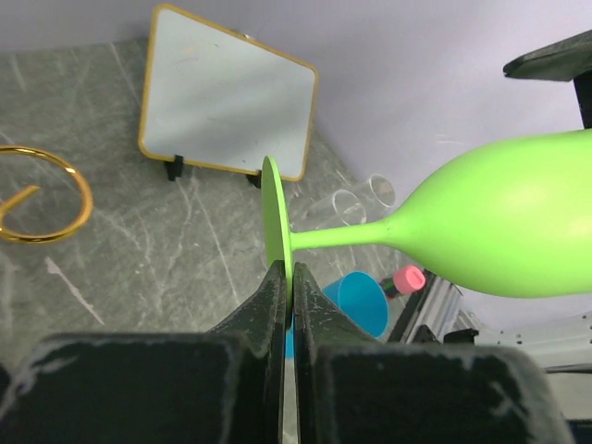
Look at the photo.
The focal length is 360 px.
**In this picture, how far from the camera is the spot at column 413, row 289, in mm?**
about 583 mm

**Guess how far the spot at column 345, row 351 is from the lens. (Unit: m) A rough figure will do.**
about 0.03 m

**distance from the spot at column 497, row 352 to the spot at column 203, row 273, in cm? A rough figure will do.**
about 50 cm

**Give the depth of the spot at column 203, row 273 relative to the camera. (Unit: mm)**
about 511 mm

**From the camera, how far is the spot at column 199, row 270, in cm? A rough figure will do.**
about 51 cm

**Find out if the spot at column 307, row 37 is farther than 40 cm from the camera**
yes

